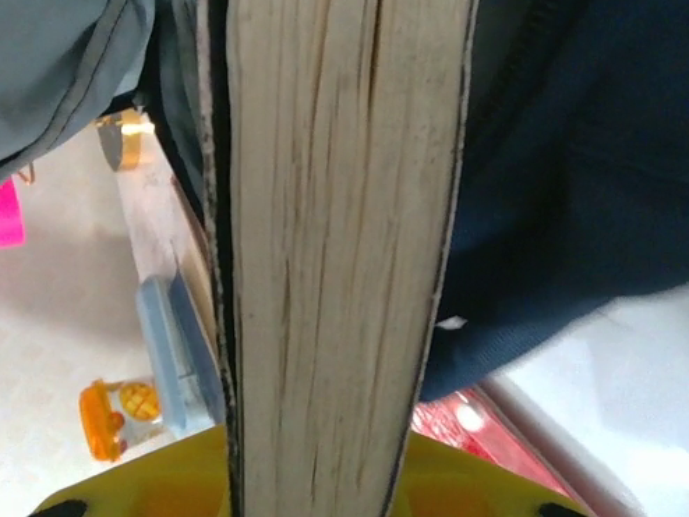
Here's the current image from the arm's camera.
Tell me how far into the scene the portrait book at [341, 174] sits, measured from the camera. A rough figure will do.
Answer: Approx. 5 centimeters.
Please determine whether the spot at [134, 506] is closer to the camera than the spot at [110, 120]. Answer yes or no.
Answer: Yes.
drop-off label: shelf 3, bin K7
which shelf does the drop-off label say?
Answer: The label says shelf 3.
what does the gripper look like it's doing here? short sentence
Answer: It looks like it's gripping a thick book to pick it up or move it.
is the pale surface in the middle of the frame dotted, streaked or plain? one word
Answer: Streaked
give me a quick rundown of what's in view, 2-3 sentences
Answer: A thick book is seen edge-on in the centre, with yellow gripper jaws on both sides at the bottom. Grey fabric, a pale blue case and a small clear container with an orange end are on the left. Dark navy fabric, something shiny and red, and a white surface are on the right.
